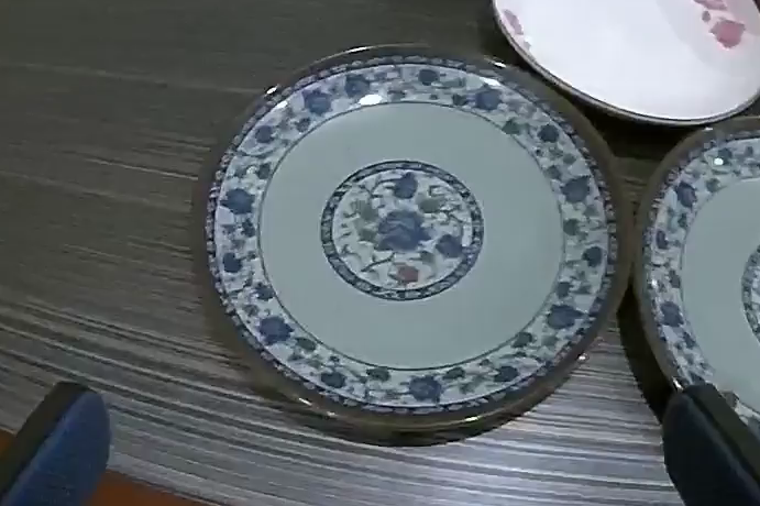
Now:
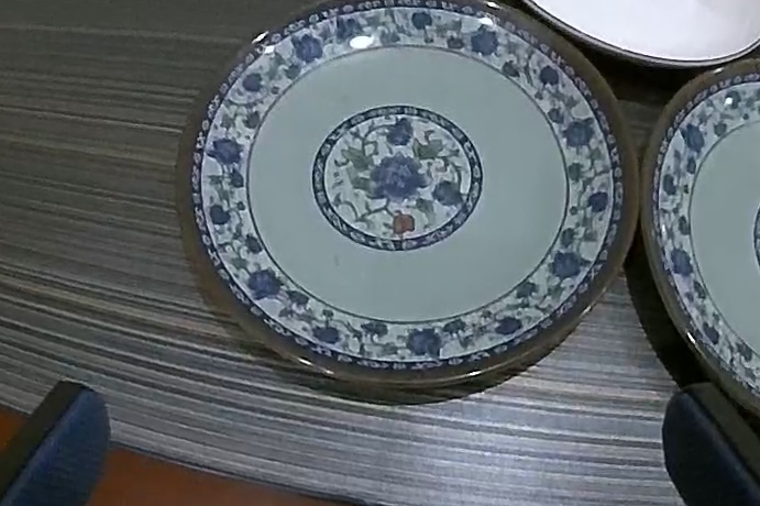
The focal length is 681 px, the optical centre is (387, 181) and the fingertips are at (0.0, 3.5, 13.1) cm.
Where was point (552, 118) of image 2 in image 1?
[551, 174]
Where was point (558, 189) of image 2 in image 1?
[555, 244]
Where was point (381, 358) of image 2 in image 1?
[384, 402]
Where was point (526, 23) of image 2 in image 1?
[528, 82]
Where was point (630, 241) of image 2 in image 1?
[623, 294]
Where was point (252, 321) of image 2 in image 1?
[262, 365]
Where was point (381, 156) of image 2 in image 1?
[387, 209]
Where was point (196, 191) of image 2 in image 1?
[210, 239]
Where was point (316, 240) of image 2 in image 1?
[323, 289]
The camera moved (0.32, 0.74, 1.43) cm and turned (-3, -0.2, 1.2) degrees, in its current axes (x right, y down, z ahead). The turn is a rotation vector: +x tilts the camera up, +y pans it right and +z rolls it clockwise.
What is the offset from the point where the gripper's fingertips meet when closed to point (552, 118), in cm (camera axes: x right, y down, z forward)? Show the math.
In image 1: (551, 174)
Lens distortion: too large to triangulate
Estimated depth ≈ 30.3 cm
Right of the camera ≈ 7.5 cm
Down from the camera ≈ -2.9 cm
Offset = (right, down, depth) - fingertips = (7.5, -2.9, 30.3) - (0.0, 3.5, 13.1) = (7.5, -6.4, 17.2) cm
If I closed now, would that point be between the fingertips? no
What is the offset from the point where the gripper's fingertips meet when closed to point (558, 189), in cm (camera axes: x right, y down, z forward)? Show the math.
In image 1: (555, 244)
Lens distortion: too large to triangulate
Estimated depth ≈ 28.5 cm
Right of the camera ≈ 7.3 cm
Down from the camera ≈ 0.4 cm
Offset = (right, down, depth) - fingertips = (7.3, 0.4, 28.5) - (0.0, 3.5, 13.1) = (7.3, -3.1, 15.4) cm
If I closed now, would that point be between the fingertips? no
